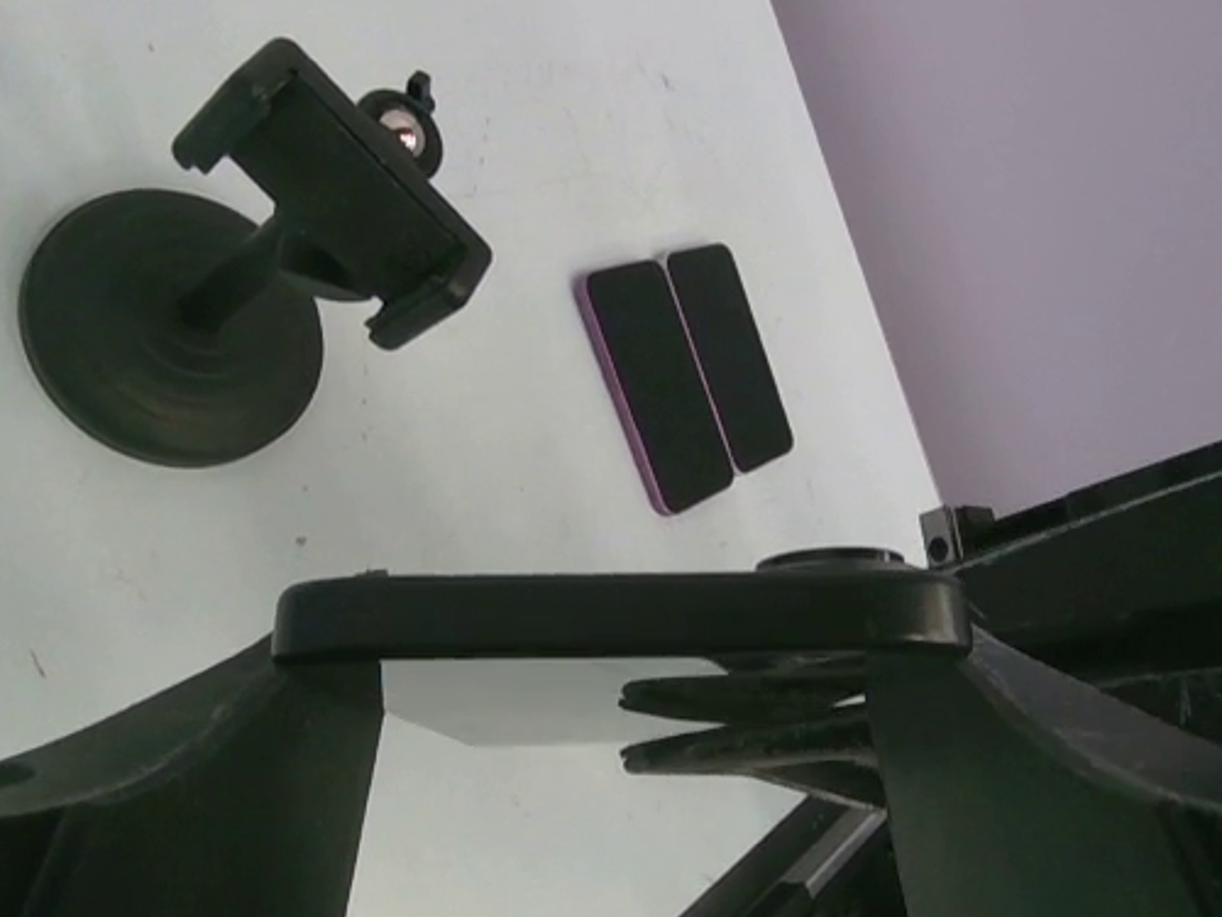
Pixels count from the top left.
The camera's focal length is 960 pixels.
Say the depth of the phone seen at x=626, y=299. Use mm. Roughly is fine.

Approx. 558 mm

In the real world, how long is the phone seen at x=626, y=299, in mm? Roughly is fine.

Approx. 144 mm

